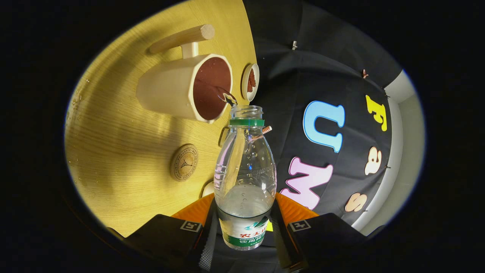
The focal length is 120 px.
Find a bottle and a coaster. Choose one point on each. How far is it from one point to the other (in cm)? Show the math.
Bottle: at (244, 178), depth ≈ 9.6 cm
Coaster: at (183, 162), depth ≈ 24.9 cm
Difference in the image plane ≈ 13.7 cm
Depth difference = 24.9 - 9.6 = 15.3 cm
Distance = √(difference in the image plane² + depth difference²) = √(13.7² + 15.3²) = 20.5 cm
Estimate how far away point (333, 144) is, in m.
0.600
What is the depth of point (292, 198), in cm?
60.7
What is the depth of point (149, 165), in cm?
16.2
